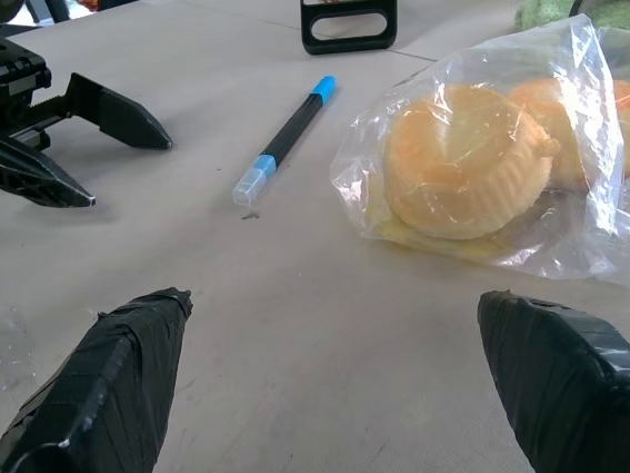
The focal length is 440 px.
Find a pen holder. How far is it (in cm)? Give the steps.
Position in the image: (311, 45)
Endpoints: (301, 27), (396, 27)
Apparent size = 396 − 301 = 95 px
True size ≈ 7.4 cm
Distance = focal length × true size ÷ apparent size = 440 × 7.4 ÷ 95 = 34.3 cm
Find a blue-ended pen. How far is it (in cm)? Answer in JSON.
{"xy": [255, 178], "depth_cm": 21.8}
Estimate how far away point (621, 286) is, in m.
0.15
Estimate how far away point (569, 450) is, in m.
0.07
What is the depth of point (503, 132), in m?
0.15
